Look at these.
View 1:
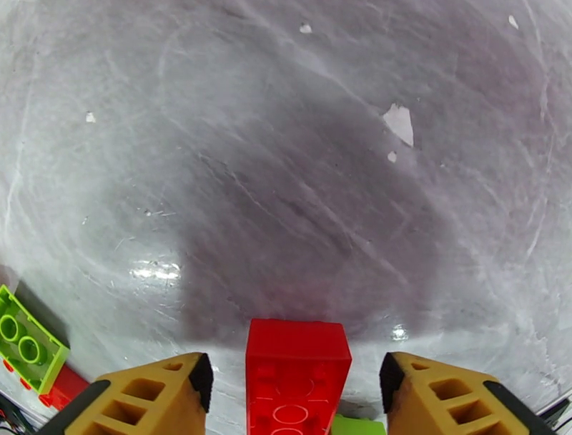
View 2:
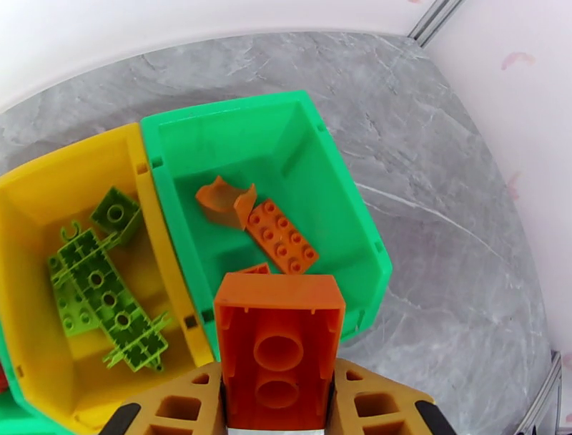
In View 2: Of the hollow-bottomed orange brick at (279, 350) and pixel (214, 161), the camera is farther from pixel (214, 161).
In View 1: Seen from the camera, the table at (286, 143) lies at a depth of 9 cm.
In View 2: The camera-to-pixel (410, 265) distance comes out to 28 cm.
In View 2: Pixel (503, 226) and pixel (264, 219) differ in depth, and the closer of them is pixel (264, 219).
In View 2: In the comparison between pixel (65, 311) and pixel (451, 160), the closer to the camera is pixel (65, 311).
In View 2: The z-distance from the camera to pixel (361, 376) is 8 cm.
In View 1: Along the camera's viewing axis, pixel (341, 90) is 8 cm out.
